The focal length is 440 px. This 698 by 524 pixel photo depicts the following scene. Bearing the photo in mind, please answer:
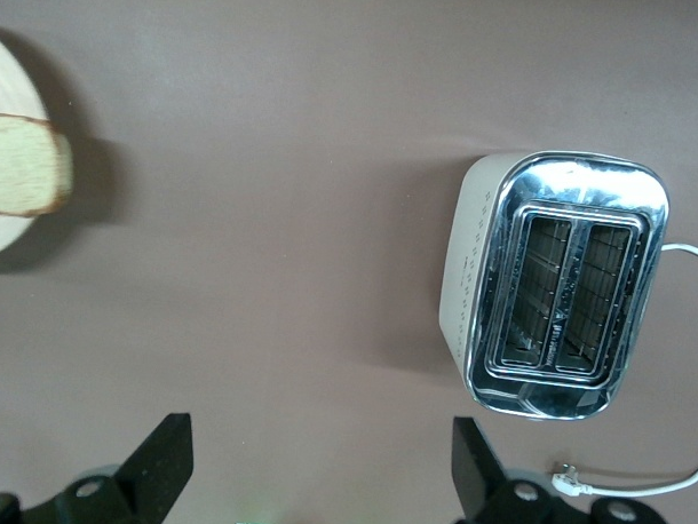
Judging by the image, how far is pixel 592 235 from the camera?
42.7 cm

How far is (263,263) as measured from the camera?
0.588 meters

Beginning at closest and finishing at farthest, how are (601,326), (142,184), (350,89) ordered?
1. (601,326)
2. (350,89)
3. (142,184)

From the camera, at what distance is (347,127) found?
0.544 metres

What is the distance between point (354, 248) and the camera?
1.897 feet

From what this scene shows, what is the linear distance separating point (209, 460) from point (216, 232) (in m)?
0.346

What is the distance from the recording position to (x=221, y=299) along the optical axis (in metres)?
0.601

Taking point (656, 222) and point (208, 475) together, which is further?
point (208, 475)

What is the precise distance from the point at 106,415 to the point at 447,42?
689mm

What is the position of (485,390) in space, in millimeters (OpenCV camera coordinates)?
(132, 124, 423)

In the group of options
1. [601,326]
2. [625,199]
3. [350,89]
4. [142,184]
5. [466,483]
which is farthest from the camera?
[142,184]

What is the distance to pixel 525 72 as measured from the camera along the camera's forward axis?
20.56 inches

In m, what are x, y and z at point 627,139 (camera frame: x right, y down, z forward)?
(0.341, -0.151, 0.534)

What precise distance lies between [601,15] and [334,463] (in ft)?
2.232

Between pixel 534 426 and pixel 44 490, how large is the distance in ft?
2.460

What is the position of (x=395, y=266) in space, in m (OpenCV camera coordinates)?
(0.061, 0.005, 0.581)

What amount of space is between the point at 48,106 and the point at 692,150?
799mm

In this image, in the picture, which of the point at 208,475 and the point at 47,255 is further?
the point at 208,475

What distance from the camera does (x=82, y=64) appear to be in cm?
54.0

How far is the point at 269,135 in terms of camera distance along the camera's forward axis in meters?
0.550

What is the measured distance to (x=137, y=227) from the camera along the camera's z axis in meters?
0.583

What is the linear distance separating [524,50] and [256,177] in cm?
35.6

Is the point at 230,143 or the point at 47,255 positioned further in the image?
the point at 47,255
